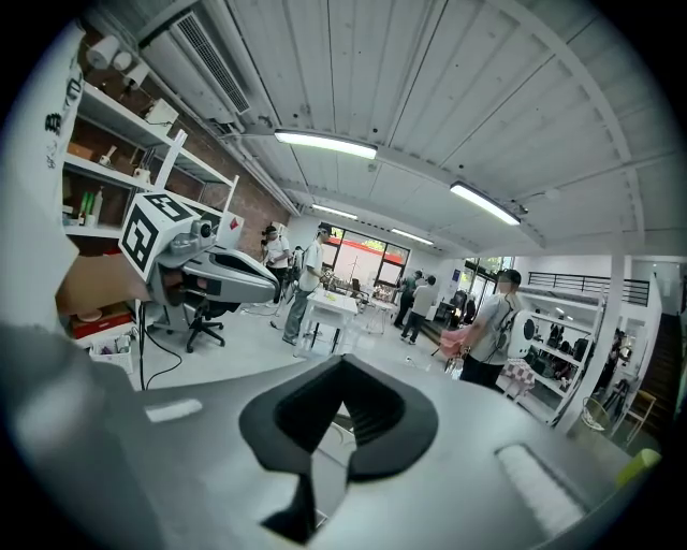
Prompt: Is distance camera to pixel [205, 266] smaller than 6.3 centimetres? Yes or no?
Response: No.

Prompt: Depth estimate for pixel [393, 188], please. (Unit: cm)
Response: 267.6 centimetres.

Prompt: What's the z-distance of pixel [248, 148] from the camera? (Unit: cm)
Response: 230.8 centimetres.

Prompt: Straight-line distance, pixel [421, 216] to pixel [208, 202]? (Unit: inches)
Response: 162.0 inches.

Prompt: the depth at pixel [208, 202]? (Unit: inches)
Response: 77.6 inches.

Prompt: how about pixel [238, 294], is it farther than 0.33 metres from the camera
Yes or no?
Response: No.

